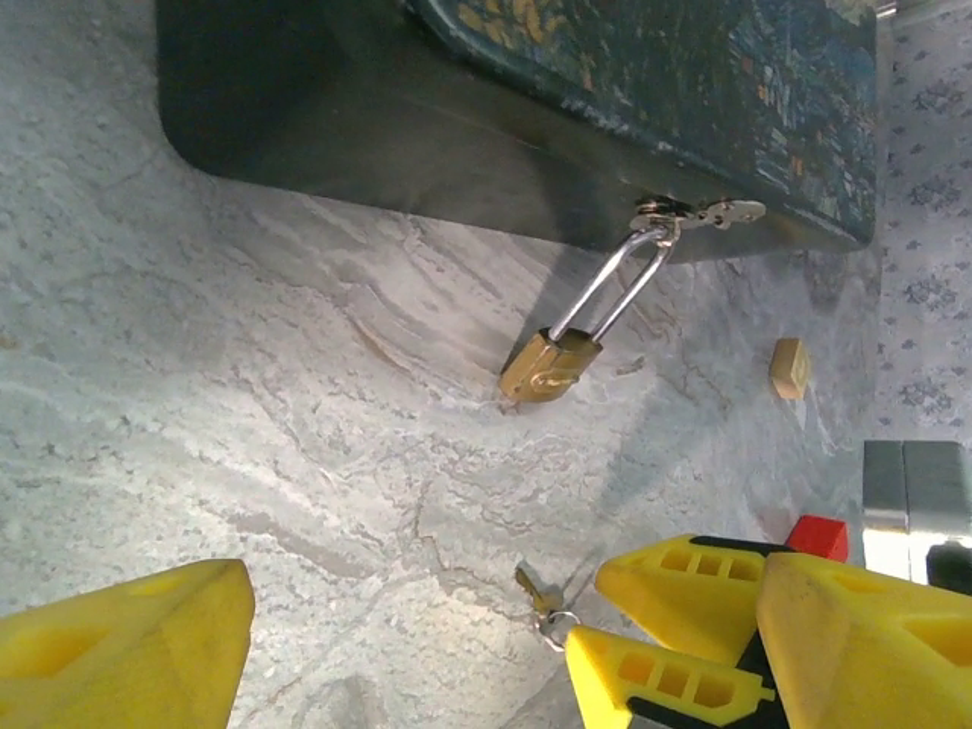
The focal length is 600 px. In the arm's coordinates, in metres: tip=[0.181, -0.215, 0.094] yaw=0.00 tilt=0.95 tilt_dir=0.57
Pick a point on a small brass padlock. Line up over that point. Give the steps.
Small brass padlock: at (550, 363)
Going straight down, the gripper lands at: (248, 506)
Error right in the image ≈ 0.091 m
Error up in the image ≈ 0.035 m
Image right, in the arm's axes = (cos(yaw), sin(yaw)) = (cos(0.00), sin(0.00)) = (1.000, 0.000)
Image up, in the arm's axes = (-sin(yaw), cos(yaw)) = (0.000, 1.000)
Move = error right × image right + error up × image up = 0.091 × (1.000, 0.000) + 0.035 × (0.000, 1.000) = (0.091, 0.035) m
New position = tip + move = (0.181, -0.215) + (0.091, 0.035) = (0.272, -0.180) m
Distance to move = √(0.091² + 0.035²) = 0.097 m
Lined up already (within 0.02 m)? 0.097 ≥ 0.02, so no
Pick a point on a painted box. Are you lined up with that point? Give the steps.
Painted box: at (669, 93)
Going straight down, the gripper lands at: (248, 506)
Error right in the image ≈ 0.043 m
Error up in the image ≈ 0.089 m
Image right, in the arm's axes = (cos(yaw), sin(yaw)) = (cos(0.00), sin(0.00)) = (1.000, 0.000)
Image up, in the arm's axes = (-sin(yaw), cos(yaw)) = (0.000, 1.000)
Move = error right × image right + error up × image up = 0.043 × (1.000, 0.000) + 0.089 × (0.000, 1.000) = (0.043, 0.089) m
New position = tip + move = (0.181, -0.215) + (0.043, 0.089) = (0.224, -0.126) m
Distance to move = √(0.043² + 0.089²) = 0.099 m
Lined up (within 0.02 m)? 0.099 ≥ 0.02, so no
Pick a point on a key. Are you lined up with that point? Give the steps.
Key: at (538, 591)
Going straight down, the gripper lands at: (248, 506)
Error right in the image ≈ 0.109 m
Error up in the image ≈ -0.050 m
Image right, in the arm's axes = (cos(yaw), sin(yaw)) = (cos(0.00), sin(0.00)) = (1.000, 0.000)
Image up, in the arm's axes = (-sin(yaw), cos(yaw)) = (0.000, 1.000)
Move = error right × image right + error up × image up = 0.109 × (1.000, 0.000) + (-0.050) × (0.000, 1.000) = (0.109, -0.050) m
New position = tip + move = (0.181, -0.215) + (0.109, -0.050) = (0.290, -0.265) m
Distance to move = √(0.109² + (-0.050)²) = 0.120 m
Lined up (within 0.02 m)? 0.120 ≥ 0.02, so no
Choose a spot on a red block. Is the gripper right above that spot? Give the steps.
Red block: at (817, 533)
Going straight down, the gripper lands at: (248, 506)
Error right in the image ≈ 0.387 m
Error up in the image ≈ -0.082 m
Image right, in the arm's axes = (cos(yaw), sin(yaw)) = (cos(0.00), sin(0.00)) = (1.000, 0.000)
Image up, in the arm's axes = (-sin(yaw), cos(yaw)) = (0.000, 1.000)
Move = error right × image right + error up × image up = 0.387 × (1.000, 0.000) + (-0.082) × (0.000, 1.000) = (0.387, -0.082) m
New position = tip + move = (0.181, -0.215) + (0.387, -0.082) = (0.568, -0.297) m
Distance to move = √(0.387² + (-0.082)²) = 0.396 m
Lined up (within 0.02 m)? 0.396 ≥ 0.02, so no
